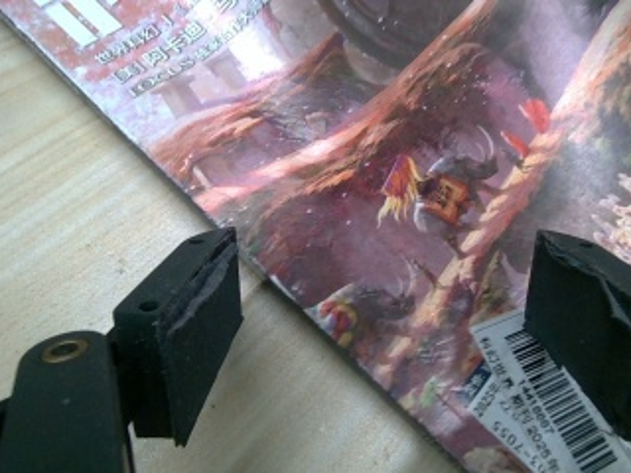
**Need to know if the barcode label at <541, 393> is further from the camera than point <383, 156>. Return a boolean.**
False

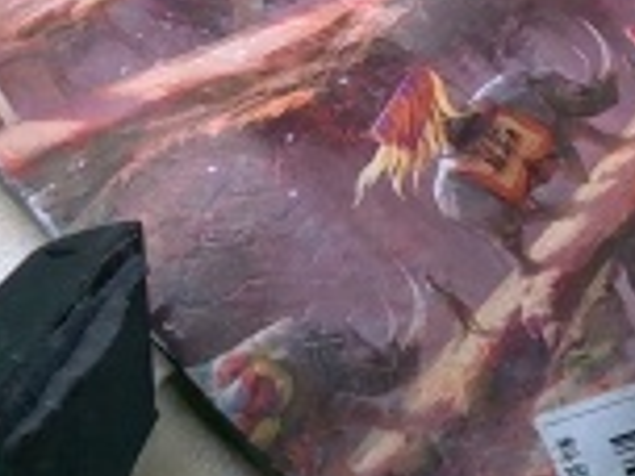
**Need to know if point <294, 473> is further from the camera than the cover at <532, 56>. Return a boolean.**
False

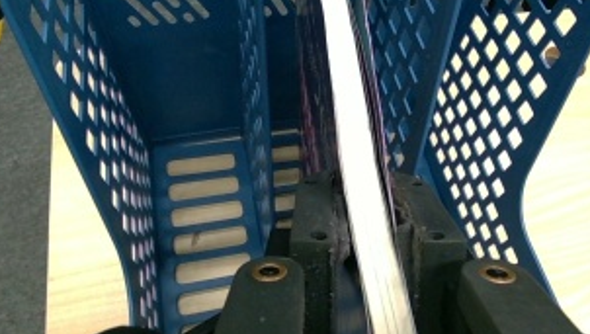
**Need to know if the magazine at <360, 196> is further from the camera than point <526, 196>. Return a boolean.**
False

